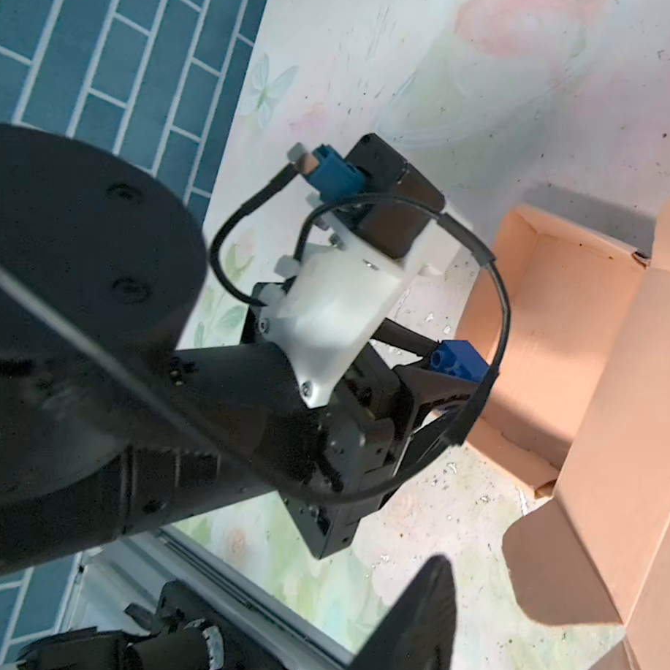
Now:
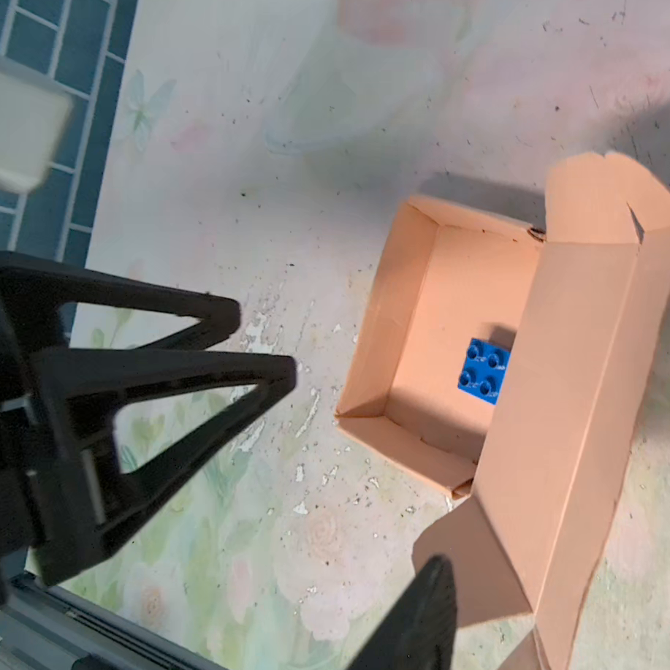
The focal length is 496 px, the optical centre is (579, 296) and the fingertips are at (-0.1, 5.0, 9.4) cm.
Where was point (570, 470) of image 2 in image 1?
out of view
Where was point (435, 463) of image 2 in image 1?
[516, 460]
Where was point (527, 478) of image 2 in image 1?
[620, 493]
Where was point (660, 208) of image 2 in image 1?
out of view
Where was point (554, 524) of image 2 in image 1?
[652, 544]
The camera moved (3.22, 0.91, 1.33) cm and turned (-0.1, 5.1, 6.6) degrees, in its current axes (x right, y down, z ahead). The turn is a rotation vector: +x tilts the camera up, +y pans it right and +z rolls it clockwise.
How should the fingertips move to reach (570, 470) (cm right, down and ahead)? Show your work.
Same point in image 1: out of view, so can't triangulate
Estimated depth ~ 18.6 cm
Right of the camera ~ -0.4 cm
Down from the camera ~ 6.1 cm
Offset = (right, down, depth) - fingertips = (-0.4, 6.1, 18.6) - (-0.1, 5.0, 9.4) = (-0.3, 1.1, 9.2) cm
Would the fingertips close on that exact spot? no
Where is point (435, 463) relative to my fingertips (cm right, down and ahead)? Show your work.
Same point in image 1: (516, 460)
Lens distortion: small
Corrected for the turn = (516, 460) rotated by (0.1, -5.1, -6.6) degrees = (490, 470)
Shift in x = 490 - 435 = 55 px
Pixels from centre = 490 - 579 = -89 px
Depth = (focal length * move right - pixels from centre * move ahead) / shift = (496 * 3.22 - (-89) * 1.33) / 55 = (1597.12 - (-118.37)) / 55 = 1715.49 / 55 = 31.2 cm
Right of the camera ~ -9.1 cm
Down from the camera ~ 9.9 cm
Offset = (right, down, depth) - fingertips = (-9.1, 9.9, 31.2) - (-0.1, 5.0, 9.4) = (-9.0, 4.9, 21.8) cm
Would the fingertips close on that exact spot? no
